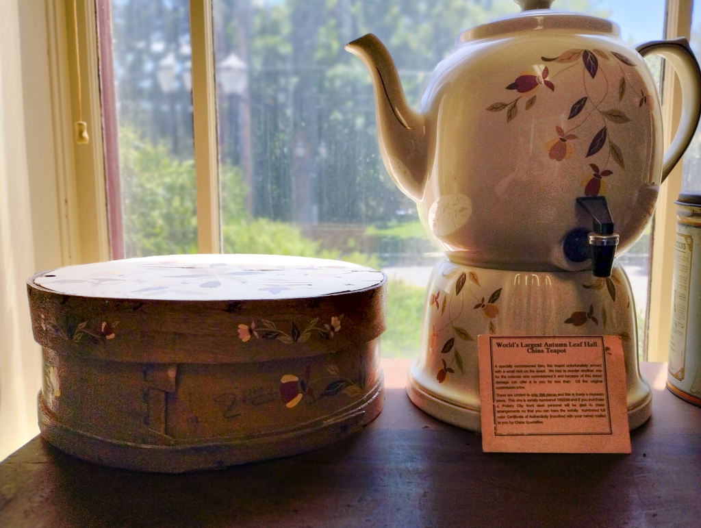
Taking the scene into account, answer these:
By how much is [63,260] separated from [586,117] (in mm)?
866

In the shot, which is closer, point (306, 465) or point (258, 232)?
point (306, 465)

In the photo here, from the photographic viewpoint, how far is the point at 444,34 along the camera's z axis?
0.95 m

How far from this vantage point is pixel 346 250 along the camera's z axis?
40.6 inches

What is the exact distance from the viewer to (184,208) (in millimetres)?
1029

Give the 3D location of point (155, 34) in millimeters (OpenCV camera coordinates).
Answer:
(-343, -403, 993)

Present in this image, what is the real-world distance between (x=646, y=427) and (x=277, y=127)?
718mm

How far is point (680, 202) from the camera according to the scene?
2.22ft

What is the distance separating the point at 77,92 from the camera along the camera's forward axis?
96 cm

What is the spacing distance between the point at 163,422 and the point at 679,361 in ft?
1.99

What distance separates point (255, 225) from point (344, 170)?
188mm

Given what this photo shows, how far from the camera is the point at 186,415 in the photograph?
0.51m

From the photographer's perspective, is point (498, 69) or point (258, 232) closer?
point (498, 69)

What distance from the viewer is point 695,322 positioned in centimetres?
67

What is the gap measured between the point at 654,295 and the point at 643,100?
52 centimetres

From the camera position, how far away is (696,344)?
2.19ft

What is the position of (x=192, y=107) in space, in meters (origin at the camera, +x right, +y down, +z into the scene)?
(-0.27, -0.27, 0.98)

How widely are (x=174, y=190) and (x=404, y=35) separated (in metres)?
0.49

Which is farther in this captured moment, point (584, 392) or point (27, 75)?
point (27, 75)

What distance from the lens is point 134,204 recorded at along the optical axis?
1.06 m

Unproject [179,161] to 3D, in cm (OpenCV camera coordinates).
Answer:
(-31, -18, 101)
